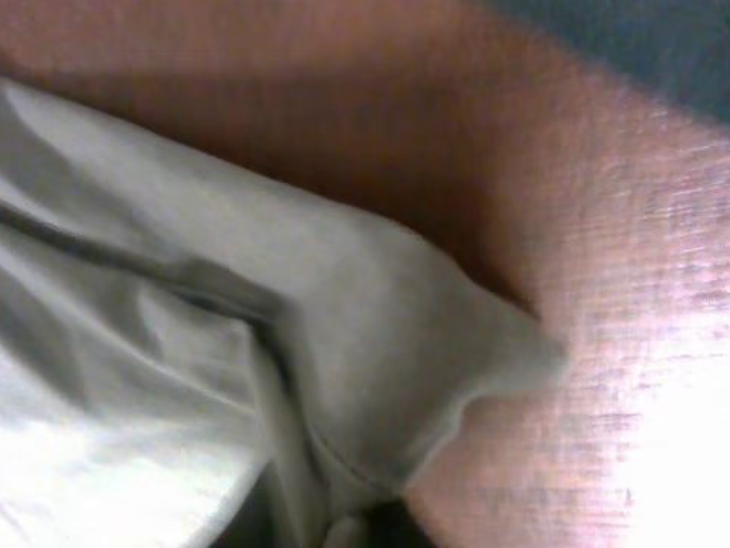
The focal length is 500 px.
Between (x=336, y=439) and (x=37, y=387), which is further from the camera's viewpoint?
(x=37, y=387)

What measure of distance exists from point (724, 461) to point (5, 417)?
166 mm

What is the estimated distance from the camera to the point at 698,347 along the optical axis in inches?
3.14

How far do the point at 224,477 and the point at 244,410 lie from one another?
0.02 meters

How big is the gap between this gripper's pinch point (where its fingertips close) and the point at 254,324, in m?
0.03

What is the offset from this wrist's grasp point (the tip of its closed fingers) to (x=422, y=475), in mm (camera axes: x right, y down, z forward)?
(20, 7, 8)

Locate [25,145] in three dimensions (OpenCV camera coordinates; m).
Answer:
(-0.074, -0.028, 0.101)

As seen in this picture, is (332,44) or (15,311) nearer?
(332,44)

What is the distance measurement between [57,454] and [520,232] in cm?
13.4

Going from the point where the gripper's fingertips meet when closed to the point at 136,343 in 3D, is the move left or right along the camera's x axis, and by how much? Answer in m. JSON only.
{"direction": "left", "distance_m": 0.043}

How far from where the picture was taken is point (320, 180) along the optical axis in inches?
3.42

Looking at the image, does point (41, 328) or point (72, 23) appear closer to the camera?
point (72, 23)

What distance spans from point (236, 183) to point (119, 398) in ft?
0.21

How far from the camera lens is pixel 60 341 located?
0.379 feet

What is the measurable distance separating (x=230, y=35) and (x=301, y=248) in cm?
3.9

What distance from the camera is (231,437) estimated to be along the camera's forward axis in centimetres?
10.9

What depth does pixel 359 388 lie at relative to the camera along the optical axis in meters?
0.09

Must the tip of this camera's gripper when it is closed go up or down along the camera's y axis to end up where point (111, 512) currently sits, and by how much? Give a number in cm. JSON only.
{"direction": "down", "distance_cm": 3.4}

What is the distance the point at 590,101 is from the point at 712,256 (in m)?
0.03

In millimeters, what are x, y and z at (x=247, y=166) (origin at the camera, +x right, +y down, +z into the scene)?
(-22, -20, 90)

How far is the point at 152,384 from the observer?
0.362 feet

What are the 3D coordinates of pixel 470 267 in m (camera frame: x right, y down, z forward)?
(0.018, -0.001, 0.085)

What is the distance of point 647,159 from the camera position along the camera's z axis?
73 millimetres

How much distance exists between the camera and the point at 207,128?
0.293 feet

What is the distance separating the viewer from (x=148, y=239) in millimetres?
99
